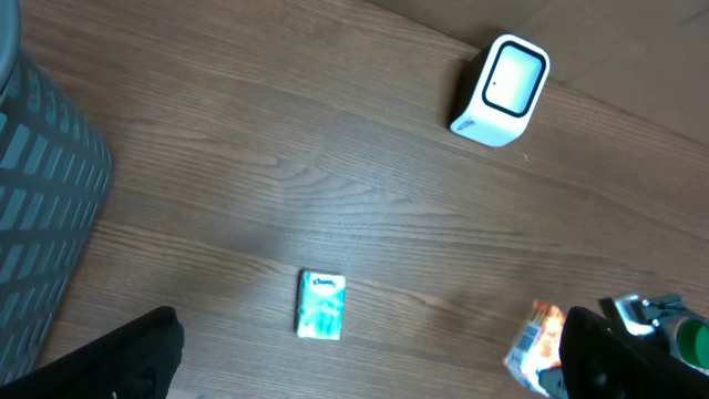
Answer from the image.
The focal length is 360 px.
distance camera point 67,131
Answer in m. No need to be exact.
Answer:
~0.25 meters
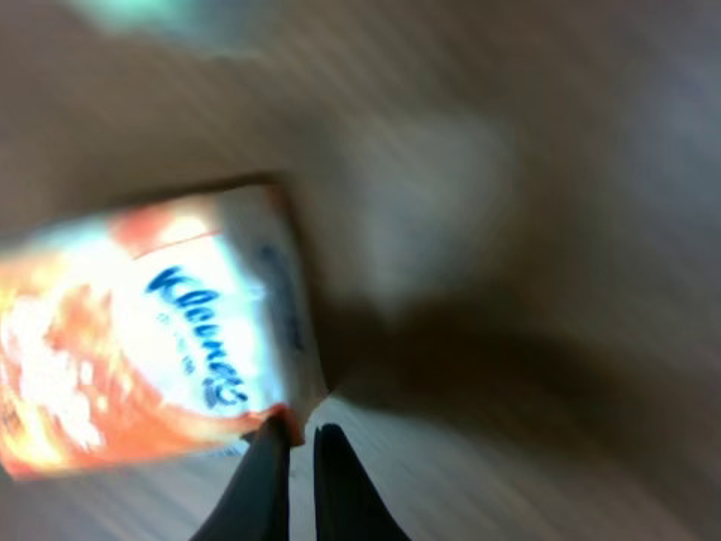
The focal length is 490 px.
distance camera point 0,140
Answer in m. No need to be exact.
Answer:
~0.12 meters
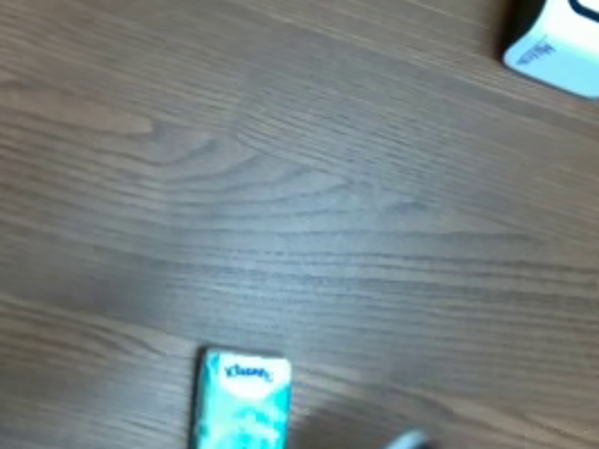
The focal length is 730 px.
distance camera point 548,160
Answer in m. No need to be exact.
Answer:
~0.51 meters
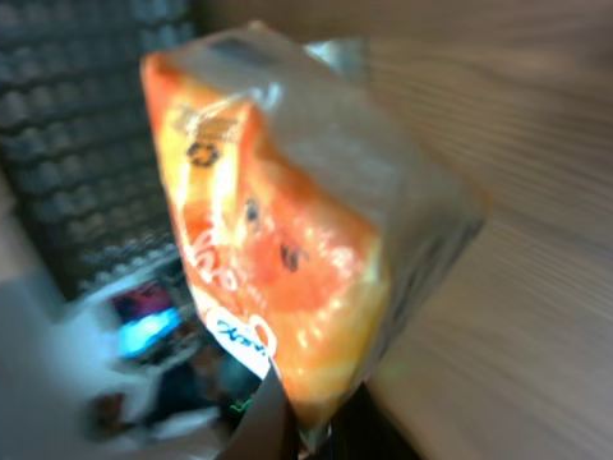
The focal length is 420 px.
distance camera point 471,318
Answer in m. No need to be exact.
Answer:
~0.26 meters
